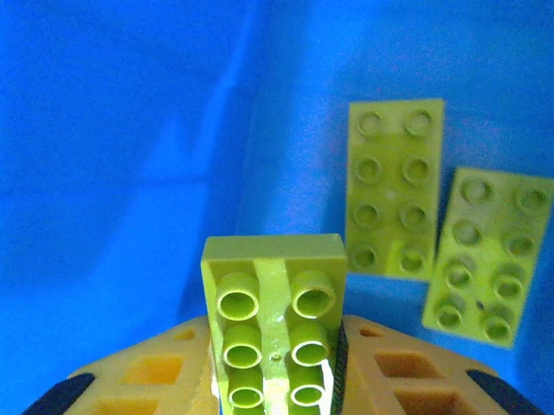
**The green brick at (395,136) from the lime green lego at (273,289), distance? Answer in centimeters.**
7.5 centimeters

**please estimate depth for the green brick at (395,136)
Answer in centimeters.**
11.9 centimeters

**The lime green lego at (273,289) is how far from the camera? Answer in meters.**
0.076 meters

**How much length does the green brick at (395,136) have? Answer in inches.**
2.5 inches

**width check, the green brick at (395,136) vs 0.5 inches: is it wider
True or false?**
True

